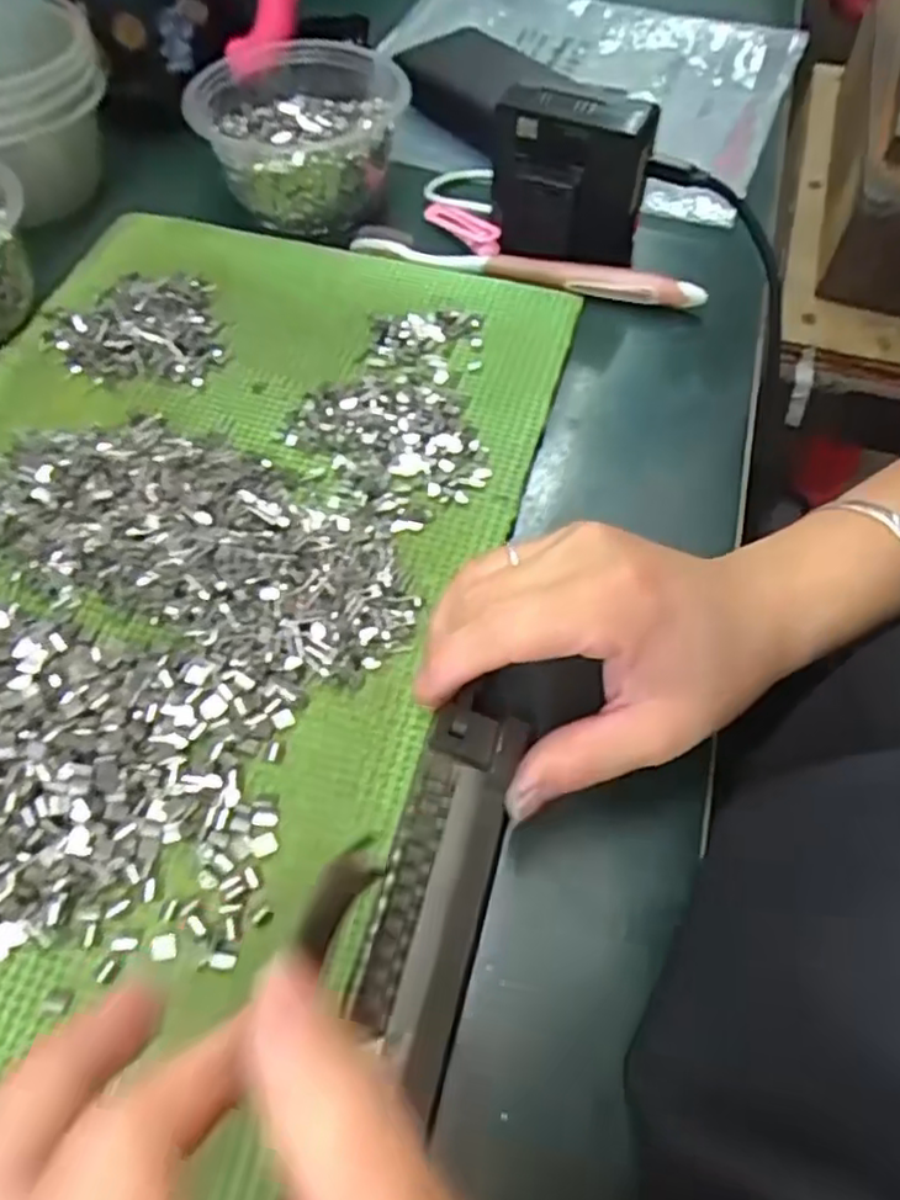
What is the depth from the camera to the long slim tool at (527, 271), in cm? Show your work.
Edge pixels: (350, 247), (707, 297)
Actual span across the view ≈ 18.6 cm
Span in the image = √((707 − 350)² + (297 − 247)²) = 360 px
Focal length ≈ 800 px
Depth = focal length × actual span ÷ span in the image = 800 × 18.6 ÷ 360 = 41.3 cm
